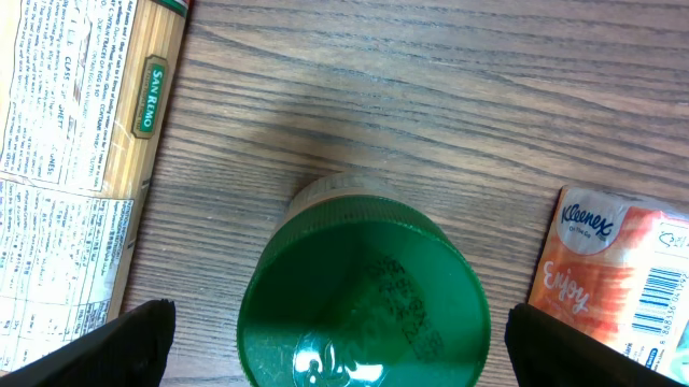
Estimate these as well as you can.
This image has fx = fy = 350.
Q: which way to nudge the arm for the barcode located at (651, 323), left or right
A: right
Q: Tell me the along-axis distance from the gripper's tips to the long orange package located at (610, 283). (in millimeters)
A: 32
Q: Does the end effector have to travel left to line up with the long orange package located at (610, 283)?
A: No.
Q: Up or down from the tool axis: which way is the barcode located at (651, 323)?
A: down
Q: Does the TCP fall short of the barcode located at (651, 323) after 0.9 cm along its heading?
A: Yes.
